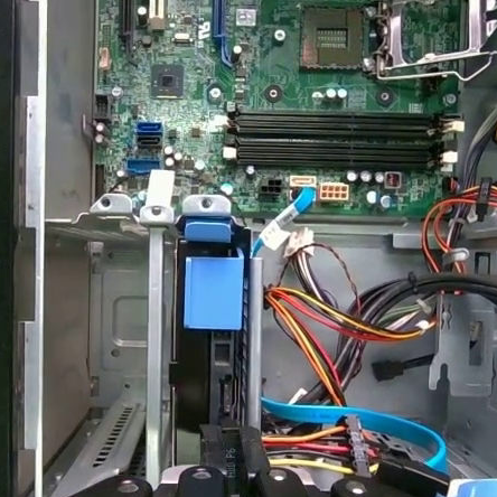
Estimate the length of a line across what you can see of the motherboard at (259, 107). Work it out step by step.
Physical size ≈ 24.1 cm
Opposite edges: (95, 105), (456, 110)
Apparent size = √((456 - 95)² + (110 - 105)²) = 361 px
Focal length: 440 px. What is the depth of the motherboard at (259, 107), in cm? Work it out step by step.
Depth = focal length · physical size / apparent size = 440 · 24.1 / 361 = 29.4 cm
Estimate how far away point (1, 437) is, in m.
0.146
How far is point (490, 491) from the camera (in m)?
0.116
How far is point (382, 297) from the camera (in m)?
0.265
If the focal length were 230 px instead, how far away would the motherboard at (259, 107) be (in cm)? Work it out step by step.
Depth = focal length · physical size / apparent size = 230 · 24.1 / 361 = 15.4 cm
